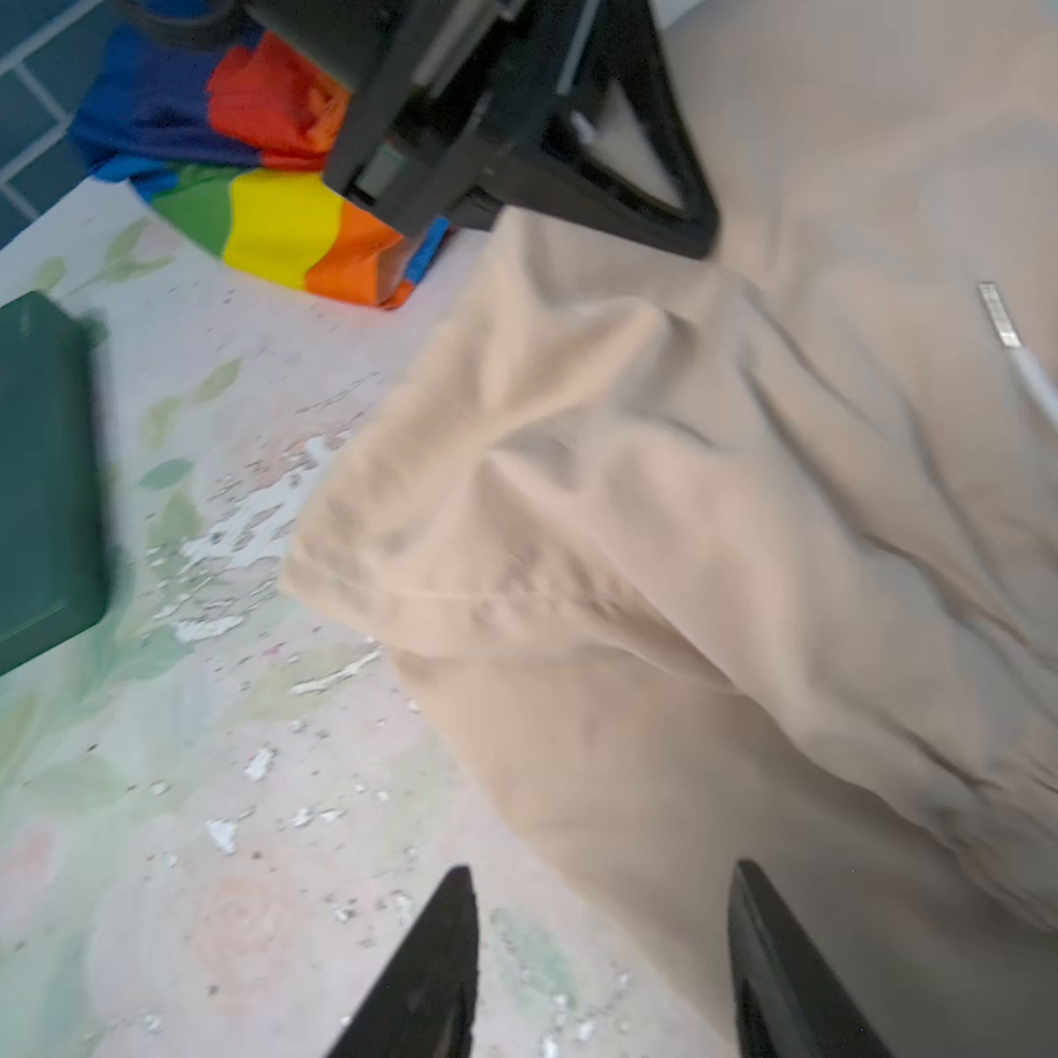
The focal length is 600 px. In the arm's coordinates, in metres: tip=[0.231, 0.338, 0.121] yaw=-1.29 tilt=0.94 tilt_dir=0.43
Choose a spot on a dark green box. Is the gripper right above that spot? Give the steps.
Dark green box: pixel (2, 486)
Going straight down, the gripper lands at: (648, 873)
Gap right in the image ~ -0.288 m
Gap up in the image ~ 0.151 m
Image right, in the arm's axes = (cos(yaw), sin(yaw)) = (cos(-1.29), sin(-1.29)) = (0.277, -0.961)
Image up, in the arm's axes = (-sin(yaw), cos(yaw)) = (0.961, 0.277)
Move = gap right * image right + gap up * image up = -0.288 * (0.277, -0.961) + 0.151 * (0.961, 0.277) = (0.065, 0.319) m
Target = tip + move = (0.231, 0.338) + (0.065, 0.319) = (0.296, 0.657) m
Distance to move = sqrt(0.065**2 + 0.319**2) = 0.326 m
Lined up (within 0.02 m)? 0.326 >= 0.02, so no
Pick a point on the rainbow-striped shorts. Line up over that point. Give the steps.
Rainbow-striped shorts: pixel (273, 201)
Going straight down, the gripper lands at: (648, 873)
Gap right in the image ~ -0.188 m
Gap up in the image ~ 0.310 m
Image right, in the arm's axes = (cos(yaw), sin(yaw)) = (cos(-1.29), sin(-1.29)) = (0.277, -0.961)
Image up, in the arm's axes = (-sin(yaw), cos(yaw)) = (0.961, 0.277)
Move = gap right * image right + gap up * image up = -0.188 * (0.277, -0.961) + 0.310 * (0.961, 0.277) = (0.246, 0.267) m
Target = tip + move = (0.231, 0.338) + (0.246, 0.267) = (0.477, 0.605) m
Distance to move = sqrt(0.246**2 + 0.267**2) = 0.363 m
Lined up before the move (within 0.02 m)? 0.363 >= 0.02, so no
